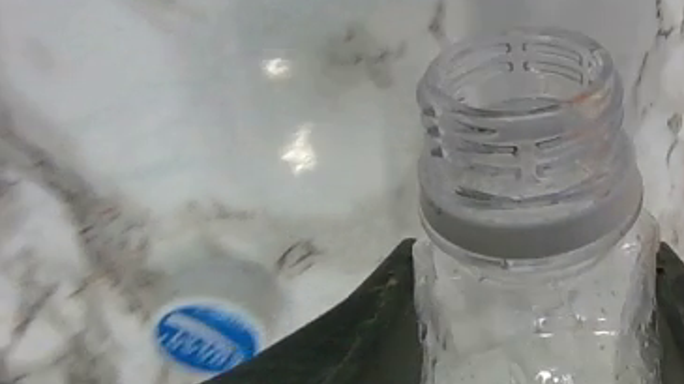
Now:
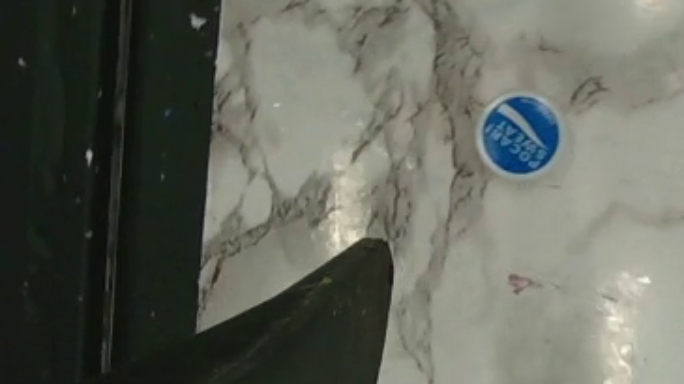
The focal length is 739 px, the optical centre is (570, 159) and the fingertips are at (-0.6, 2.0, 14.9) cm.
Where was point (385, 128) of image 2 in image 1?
[45, 305]
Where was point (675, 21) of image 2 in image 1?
[401, 174]
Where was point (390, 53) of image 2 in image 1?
[14, 231]
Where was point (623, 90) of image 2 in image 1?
[344, 251]
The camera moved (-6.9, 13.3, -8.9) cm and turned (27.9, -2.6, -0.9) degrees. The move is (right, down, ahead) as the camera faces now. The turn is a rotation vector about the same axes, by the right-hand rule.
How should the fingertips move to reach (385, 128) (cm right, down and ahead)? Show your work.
Match in image 1: (45, 305)
Lens distortion: small
With the camera's turn undone = (45, 305) rotated by (-27.9, 2.6, 0.9) degrees = (-35, 733)
Disparity in y = 733 - 128 = 605 px
Pixels from centre = 733 - 159 = 574 px
Depth = (focal length * move down - pixels from centre * move ahead) / disparity = (739 * 13.3 - 574 * (-8.9)) / 605 = (9828.7 - (-5108.6)) / 605 = 14937.3 / 605 = 24.7 cm
Right of the camera = (x - centre x) * depth / focal length = (385 - 570) * 24.7 / 739 = -6.2 cm
Down from the camera = (y - centre y) * depth / focal length = (128 - 159) * 24.7 / 739 = -1.0 cm
From the fingertips = (right, down, depth) - fingertips = (-6.2, -1.0, 24.7) - (-0.6, 2.0, 14.9) = (-5.6, -3.0, 9.8) cm
Between the fingers? no
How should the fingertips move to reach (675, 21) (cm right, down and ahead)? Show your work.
Match in image 1: (401, 174)
Lens distortion: small
With the camera's turn undone = (401, 174) rotated by (-27.9, 2.6, 0.9) degrees = (412, 564)
Disparity in y = 564 - 21 = 543 px
Pixels from centre = 564 - 159 = 405 px
Depth = (focal length * move down - pixels from centre * move ahead) / disparity = (739 * 13.3 - 405 * (-8.9)) / 543 = (9828.7 - (-3604.5)) / 543 = 13433.2 / 543 = 24.7 cm
Right of the camera = (x - centre x) * depth / focal length = (675 - 570) * 24.7 / 739 = 3.5 cm
Down from the camera = (y - centre y) * depth / focal length = (21 - 159) * 24.7 / 739 = -4.6 cm
From the fingertips = (right, down, depth) - fingertips = (3.5, -4.6, 24.7) - (-0.6, 2.0, 14.9) = (4.1, -6.6, 9.8) cm
Between the fingers? no
